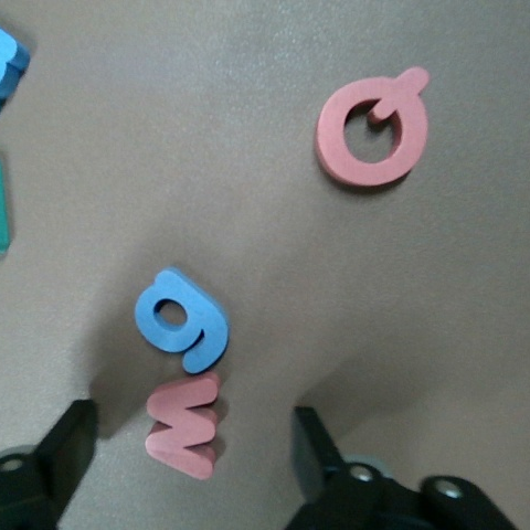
The blue foam g-like letter @ 202,336: how wide?
A: 20.9cm
B: 6.1cm
C: 11.3cm
D: 3.3cm
Answer: D
How much distance separates the camera from the blue foam g-like letter @ 202,336?
A: 14.4cm
B: 8.3cm
Answer: A
